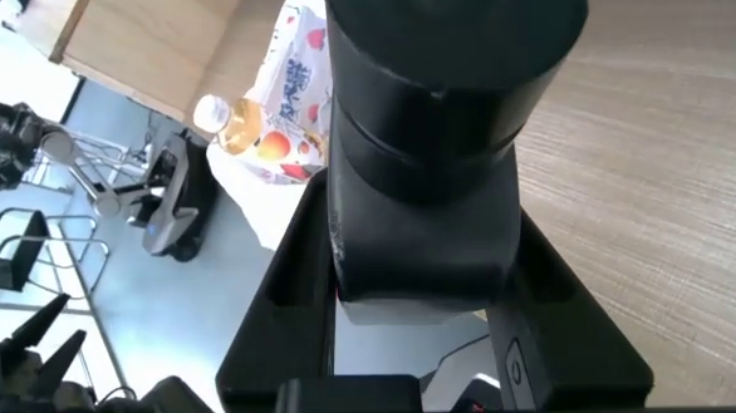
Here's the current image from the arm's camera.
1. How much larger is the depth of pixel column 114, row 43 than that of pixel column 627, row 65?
45.1 cm
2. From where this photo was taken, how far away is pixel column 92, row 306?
278.4 cm
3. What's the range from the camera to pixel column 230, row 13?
91.5 cm
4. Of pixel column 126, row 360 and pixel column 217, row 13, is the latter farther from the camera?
no
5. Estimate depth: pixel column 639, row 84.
34.9 cm
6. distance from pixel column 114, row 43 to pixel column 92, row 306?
260.3 cm
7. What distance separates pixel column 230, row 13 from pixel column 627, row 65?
83.2 cm
